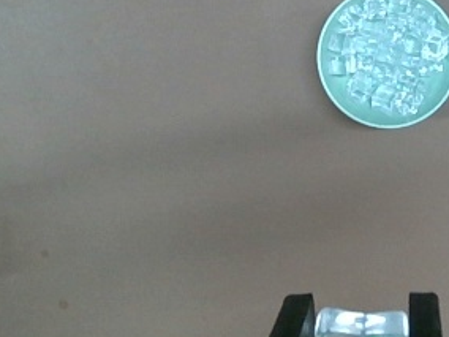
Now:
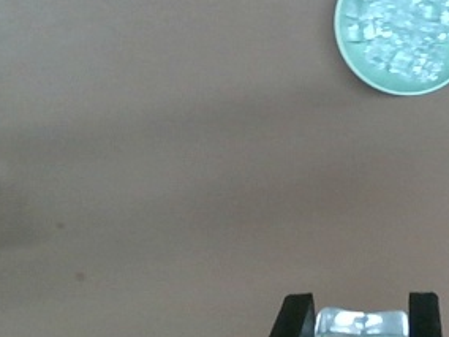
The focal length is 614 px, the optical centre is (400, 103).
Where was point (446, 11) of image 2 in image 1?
[427, 46]
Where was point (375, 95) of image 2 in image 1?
[357, 127]
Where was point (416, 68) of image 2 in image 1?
[397, 102]
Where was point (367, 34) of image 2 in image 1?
[349, 67]
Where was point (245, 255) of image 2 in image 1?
[228, 285]
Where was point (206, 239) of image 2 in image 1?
[189, 269]
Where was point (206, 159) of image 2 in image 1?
[190, 188]
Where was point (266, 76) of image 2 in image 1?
[250, 108]
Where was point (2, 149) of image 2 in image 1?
out of view
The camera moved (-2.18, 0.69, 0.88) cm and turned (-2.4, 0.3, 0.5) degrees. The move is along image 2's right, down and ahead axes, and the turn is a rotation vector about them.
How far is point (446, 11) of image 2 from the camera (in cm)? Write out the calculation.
Match in image 1: (427, 46)
Lens distortion: small
Corrected for the turn = (427, 46) rotated by (2.4, -0.3, -0.5) degrees = (423, 20)
Disparity in x = 423 - 446 = -23 px
Pixels from centre = 423 - 400 = 23 px
Depth = (focal length * move right - pixels from centre * move ahead) / disparity = (614 * (-2.18) - 23 * 0.88) / (-23) = (-1338.52 - 20.24) / (-23) = -1358.76 / (-23) = 59.1 cm
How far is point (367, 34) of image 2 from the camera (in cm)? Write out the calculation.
Match in image 1: (349, 67)
Lens distortion: small
Corrected for the turn = (349, 67) rotated by (2.4, -0.3, -0.5) degrees = (345, 42)
Disparity in x = 345 - 367 = -22 px
Pixels from centre = 345 - 400 = -55 px
Depth = (focal length * move right - pixels from centre * move ahead) / disparity = (614 * (-2.18) - (-55) * 0.88) / (-22) = (-1338.52 - (-48.4)) / (-22) = -1290.12 / (-22) = 58.6 cm
